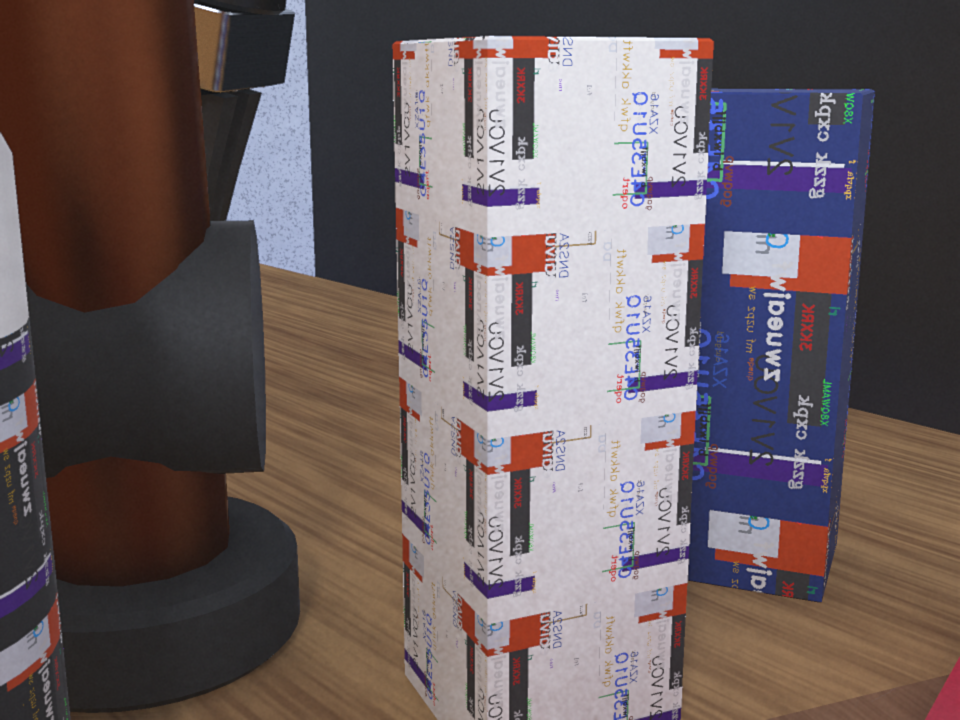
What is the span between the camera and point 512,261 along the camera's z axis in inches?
11.57

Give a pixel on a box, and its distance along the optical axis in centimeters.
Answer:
(548, 368), 30.5 centimeters

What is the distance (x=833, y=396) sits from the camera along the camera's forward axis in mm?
425

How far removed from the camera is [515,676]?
0.324 meters

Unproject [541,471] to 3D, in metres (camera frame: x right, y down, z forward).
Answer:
(0.017, 0.031, 0.312)

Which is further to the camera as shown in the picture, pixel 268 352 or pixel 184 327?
pixel 268 352

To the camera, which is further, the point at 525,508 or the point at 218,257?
the point at 218,257

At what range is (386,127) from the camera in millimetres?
1169

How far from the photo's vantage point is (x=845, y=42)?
2.520 ft

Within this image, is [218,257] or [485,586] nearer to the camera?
[485,586]

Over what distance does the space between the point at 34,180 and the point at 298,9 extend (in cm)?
282.1

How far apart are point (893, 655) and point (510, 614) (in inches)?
6.61

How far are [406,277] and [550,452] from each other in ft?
0.247

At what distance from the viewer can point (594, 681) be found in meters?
0.336

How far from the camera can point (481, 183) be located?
11.39 inches

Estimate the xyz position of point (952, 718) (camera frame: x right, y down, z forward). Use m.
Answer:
(0.096, 0.073, 0.232)

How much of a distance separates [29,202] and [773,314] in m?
0.261

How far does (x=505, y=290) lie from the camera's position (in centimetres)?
29.5
